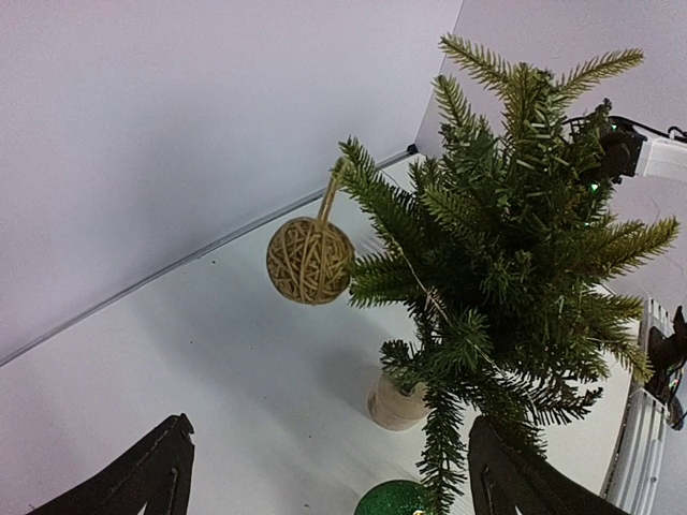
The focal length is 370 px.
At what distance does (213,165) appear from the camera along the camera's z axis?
49.2 centimetres

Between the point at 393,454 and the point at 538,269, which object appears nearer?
the point at 538,269

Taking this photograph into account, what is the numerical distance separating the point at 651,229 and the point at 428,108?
0.778 metres

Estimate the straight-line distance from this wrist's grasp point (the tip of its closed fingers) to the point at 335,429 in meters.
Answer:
0.342

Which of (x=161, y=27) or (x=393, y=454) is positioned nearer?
(x=161, y=27)

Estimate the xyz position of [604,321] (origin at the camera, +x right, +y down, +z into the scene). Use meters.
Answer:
(0.179, 0.046, 0.193)

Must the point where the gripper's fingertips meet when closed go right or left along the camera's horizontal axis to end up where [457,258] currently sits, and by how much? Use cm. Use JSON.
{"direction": "right", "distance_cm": 6.8}

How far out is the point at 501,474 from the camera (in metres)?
0.071

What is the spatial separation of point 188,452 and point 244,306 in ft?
1.363

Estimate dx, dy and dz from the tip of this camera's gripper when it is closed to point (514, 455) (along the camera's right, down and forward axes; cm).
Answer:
(4.2, -0.6, -2.5)

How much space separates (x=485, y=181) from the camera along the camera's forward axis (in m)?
0.175

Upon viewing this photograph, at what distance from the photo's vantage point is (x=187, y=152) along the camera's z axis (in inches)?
17.48

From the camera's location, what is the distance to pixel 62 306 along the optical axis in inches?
16.00

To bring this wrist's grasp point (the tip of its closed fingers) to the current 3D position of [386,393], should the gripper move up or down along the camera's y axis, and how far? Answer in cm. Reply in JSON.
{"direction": "down", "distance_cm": 10.7}

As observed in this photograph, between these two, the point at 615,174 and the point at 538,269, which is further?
the point at 615,174

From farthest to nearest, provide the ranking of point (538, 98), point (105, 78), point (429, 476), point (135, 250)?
point (135, 250)
point (105, 78)
point (429, 476)
point (538, 98)

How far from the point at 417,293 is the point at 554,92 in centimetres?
14.1

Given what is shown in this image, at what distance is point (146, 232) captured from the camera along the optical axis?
46.5 cm

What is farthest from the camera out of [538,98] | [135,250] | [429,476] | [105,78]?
[135,250]

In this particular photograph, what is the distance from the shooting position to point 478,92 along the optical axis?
2.498ft

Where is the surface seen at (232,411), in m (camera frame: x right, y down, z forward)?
(-0.118, 0.187, 0.389)

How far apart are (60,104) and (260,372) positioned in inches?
15.05

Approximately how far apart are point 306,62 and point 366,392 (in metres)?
0.470

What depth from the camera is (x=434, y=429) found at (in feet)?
0.814

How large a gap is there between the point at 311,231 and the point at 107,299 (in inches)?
16.47

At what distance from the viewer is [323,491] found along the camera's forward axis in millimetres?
342

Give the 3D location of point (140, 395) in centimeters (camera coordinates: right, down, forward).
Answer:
(-23.2, 17.2, 37.4)
